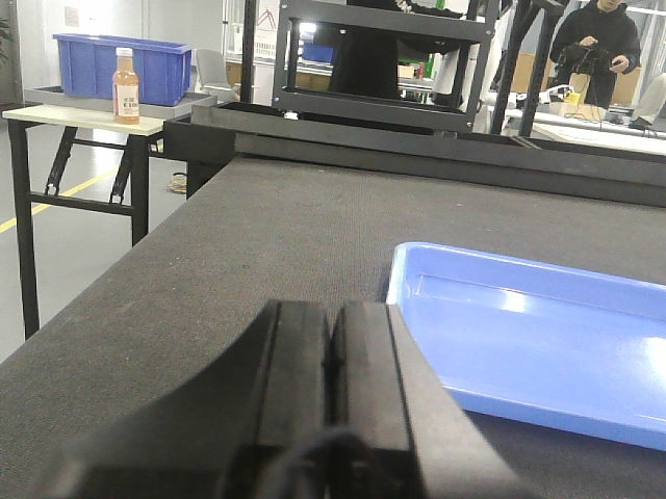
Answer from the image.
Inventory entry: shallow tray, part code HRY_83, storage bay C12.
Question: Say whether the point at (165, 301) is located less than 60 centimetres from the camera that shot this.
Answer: Yep.

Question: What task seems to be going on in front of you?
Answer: Unclear; perhaps preparing to use the tray

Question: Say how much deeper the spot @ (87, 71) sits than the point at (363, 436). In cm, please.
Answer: About 135.1 centimetres further away.

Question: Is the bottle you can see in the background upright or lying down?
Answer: The bottle is standing upright.

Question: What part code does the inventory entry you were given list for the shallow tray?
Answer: HRY_83

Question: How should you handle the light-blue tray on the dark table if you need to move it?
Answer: Grip it firmly by its rim and keep it level as you lift it.

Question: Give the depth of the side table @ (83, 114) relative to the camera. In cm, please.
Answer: The side table @ (83, 114) sits about 138.9 centimetres away.

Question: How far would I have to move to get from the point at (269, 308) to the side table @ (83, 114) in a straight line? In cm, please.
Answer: Approximately 146.0 centimetres.

